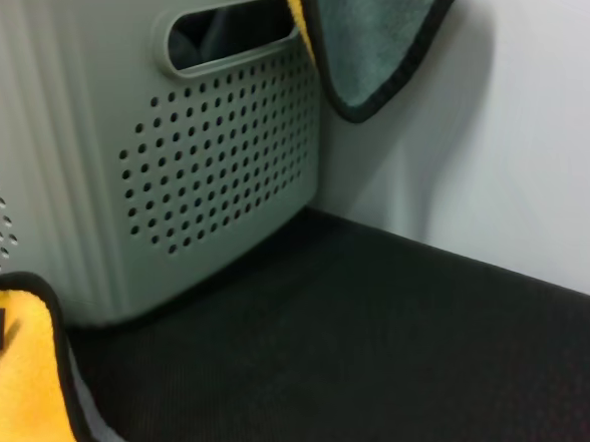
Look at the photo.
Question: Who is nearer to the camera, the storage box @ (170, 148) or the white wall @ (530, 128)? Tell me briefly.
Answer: Should be the storage box.

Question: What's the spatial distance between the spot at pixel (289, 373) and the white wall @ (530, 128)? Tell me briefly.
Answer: Around 199 millimeters.

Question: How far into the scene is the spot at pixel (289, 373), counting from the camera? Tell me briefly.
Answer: It's roughly 298 millimeters from the lens.

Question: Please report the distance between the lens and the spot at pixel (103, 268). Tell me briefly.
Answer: I'd say 305 millimeters.

